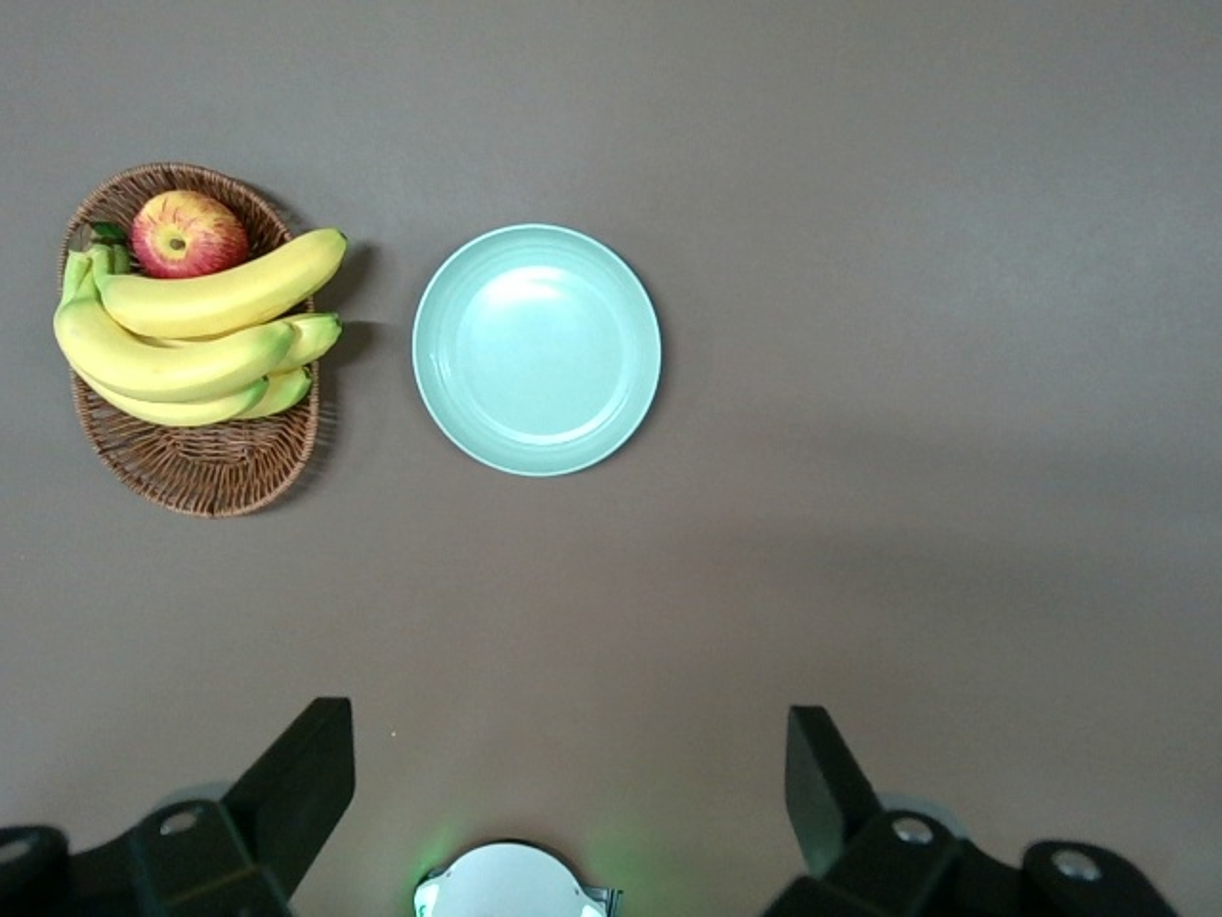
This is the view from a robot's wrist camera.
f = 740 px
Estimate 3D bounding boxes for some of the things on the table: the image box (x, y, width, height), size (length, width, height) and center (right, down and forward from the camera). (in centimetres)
- turquoise plate: [412, 224, 249, 252], [19.3, 19.3, 1.9], [-6.0, -8.7, 60.4] cm

